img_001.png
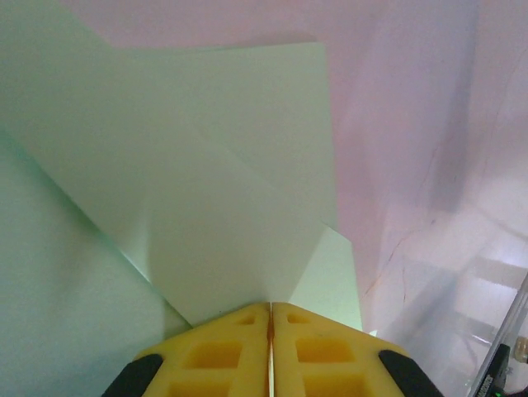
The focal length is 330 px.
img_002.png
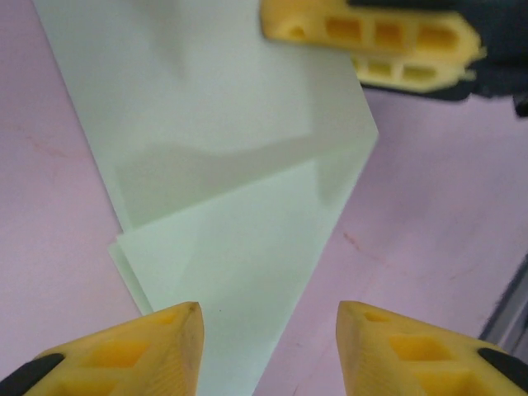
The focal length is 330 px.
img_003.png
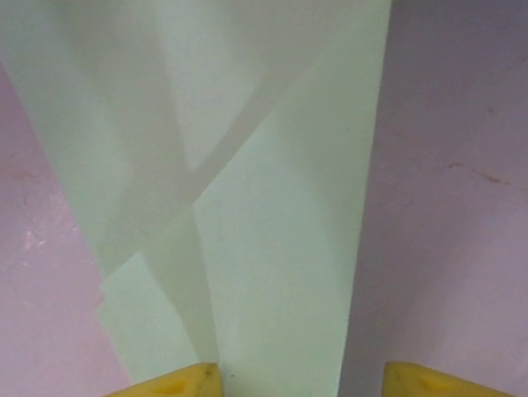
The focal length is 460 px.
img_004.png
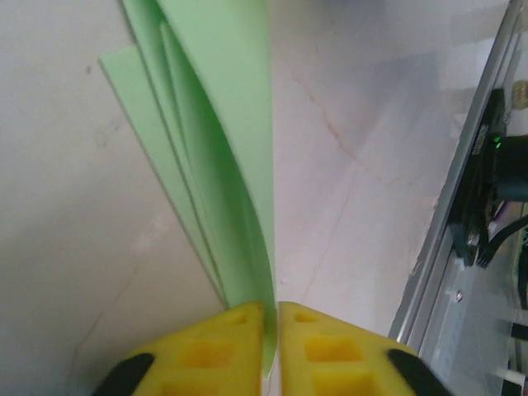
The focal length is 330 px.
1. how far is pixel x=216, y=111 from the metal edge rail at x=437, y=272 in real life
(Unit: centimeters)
22.8 cm
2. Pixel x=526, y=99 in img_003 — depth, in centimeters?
11.1 cm
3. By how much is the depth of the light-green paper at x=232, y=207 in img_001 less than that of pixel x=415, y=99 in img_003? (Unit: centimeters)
3.5 cm
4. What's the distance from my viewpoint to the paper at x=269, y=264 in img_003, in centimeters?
11.5 cm
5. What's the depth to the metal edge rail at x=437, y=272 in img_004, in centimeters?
24.2 cm
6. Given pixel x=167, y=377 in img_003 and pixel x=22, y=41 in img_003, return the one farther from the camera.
pixel x=22, y=41 in img_003
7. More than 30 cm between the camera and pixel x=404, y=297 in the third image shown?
no
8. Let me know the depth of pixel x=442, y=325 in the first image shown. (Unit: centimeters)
22.5 cm
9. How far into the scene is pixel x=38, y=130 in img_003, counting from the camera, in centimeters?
13.2 cm
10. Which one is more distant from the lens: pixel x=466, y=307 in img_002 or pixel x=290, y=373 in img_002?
pixel x=466, y=307 in img_002
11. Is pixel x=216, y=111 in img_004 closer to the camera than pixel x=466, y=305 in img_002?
yes
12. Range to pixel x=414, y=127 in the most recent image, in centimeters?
18.7 cm
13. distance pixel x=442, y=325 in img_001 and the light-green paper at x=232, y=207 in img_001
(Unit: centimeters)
21.4 cm
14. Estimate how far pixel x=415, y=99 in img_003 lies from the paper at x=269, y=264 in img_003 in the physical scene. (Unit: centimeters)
5.6 cm
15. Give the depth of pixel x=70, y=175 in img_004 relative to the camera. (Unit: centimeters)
6.1 cm
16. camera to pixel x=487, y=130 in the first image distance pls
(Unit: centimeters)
22.7 cm
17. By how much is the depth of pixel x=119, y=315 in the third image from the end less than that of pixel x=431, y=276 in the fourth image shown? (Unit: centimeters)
10.5 cm
